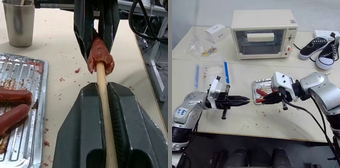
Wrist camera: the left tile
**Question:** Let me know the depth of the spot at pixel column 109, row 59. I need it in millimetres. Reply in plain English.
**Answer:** 122 millimeters.

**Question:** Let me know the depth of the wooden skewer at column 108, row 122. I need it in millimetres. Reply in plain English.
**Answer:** 78 millimeters.

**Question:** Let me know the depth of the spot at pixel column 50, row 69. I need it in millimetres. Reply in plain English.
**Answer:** 359 millimeters.

